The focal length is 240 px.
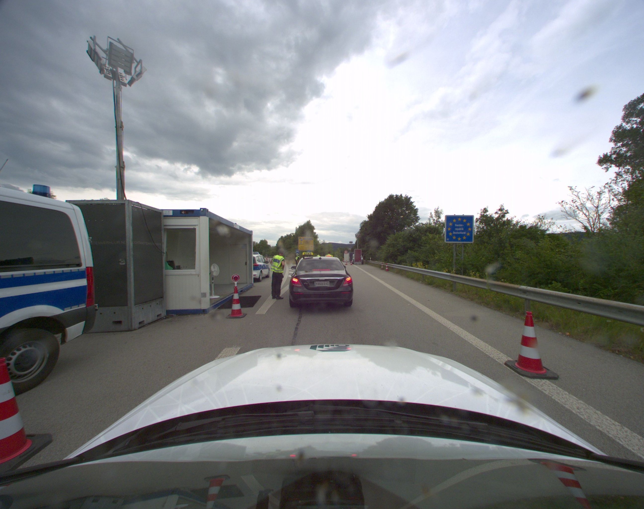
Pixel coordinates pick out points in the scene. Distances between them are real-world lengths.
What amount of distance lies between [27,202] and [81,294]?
4.22 ft

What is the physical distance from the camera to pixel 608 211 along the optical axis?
889 centimetres

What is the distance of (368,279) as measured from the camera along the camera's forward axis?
48.1ft

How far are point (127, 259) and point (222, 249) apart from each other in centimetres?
703

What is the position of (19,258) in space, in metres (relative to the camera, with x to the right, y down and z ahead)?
(-3.51, 0.06, 2.75)

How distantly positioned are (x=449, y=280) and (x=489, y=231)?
15.0 ft

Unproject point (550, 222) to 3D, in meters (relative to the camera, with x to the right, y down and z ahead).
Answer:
(11.93, -1.63, 12.85)

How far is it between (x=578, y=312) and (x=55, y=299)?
899 centimetres

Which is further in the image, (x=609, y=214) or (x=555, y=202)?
(x=555, y=202)

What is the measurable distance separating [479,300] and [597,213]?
5.53 meters

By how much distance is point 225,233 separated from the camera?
12260 millimetres

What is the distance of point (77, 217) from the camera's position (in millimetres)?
3481

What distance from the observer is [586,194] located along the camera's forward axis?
9780 mm

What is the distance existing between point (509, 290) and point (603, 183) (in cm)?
604

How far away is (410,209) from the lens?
1632 inches

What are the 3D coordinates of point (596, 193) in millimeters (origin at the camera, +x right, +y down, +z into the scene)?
(10678, -2333, 9528)

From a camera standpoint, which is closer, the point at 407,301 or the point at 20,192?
the point at 20,192

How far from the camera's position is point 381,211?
4146cm

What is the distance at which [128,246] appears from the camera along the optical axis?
503cm

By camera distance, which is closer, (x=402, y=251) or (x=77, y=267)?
(x=77, y=267)

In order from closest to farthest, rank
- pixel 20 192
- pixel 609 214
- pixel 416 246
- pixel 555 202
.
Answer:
pixel 20 192 → pixel 609 214 → pixel 555 202 → pixel 416 246

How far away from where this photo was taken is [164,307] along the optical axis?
6107 mm

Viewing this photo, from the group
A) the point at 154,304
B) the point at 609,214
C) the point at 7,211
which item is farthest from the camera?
the point at 609,214
